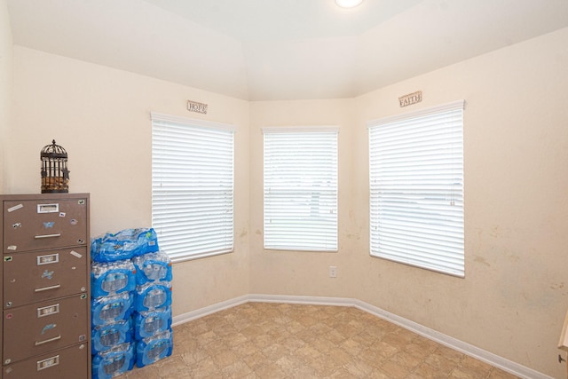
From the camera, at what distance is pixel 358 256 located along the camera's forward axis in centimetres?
311

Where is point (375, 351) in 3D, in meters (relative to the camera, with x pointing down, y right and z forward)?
(1.43, 0.81, 2.29)

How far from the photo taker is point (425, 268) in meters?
2.53

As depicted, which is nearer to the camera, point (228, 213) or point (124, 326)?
point (124, 326)

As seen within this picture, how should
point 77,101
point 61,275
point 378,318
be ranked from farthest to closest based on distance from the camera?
1. point 378,318
2. point 77,101
3. point 61,275

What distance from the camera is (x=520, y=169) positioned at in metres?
1.99

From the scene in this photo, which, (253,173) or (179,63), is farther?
(253,173)

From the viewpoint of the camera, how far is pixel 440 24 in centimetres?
213

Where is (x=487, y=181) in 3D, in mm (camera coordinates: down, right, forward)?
(-66, 1685, 2158)

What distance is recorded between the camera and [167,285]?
226 cm

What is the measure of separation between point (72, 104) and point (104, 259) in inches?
53.3

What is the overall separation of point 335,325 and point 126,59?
3299 mm

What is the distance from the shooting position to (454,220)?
92.7 inches

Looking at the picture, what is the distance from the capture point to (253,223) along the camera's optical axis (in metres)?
3.31

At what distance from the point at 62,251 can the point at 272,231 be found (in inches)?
80.1

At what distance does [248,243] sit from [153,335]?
1408 mm

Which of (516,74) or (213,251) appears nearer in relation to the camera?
(516,74)

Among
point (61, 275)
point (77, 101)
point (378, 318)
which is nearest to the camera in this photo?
point (61, 275)

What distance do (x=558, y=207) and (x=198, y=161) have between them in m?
3.14

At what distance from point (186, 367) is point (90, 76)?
261 centimetres

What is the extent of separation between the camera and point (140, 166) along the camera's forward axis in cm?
257

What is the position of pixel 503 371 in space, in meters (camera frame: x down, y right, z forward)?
(1.42, 1.72, 2.04)

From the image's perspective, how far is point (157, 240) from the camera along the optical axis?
254cm
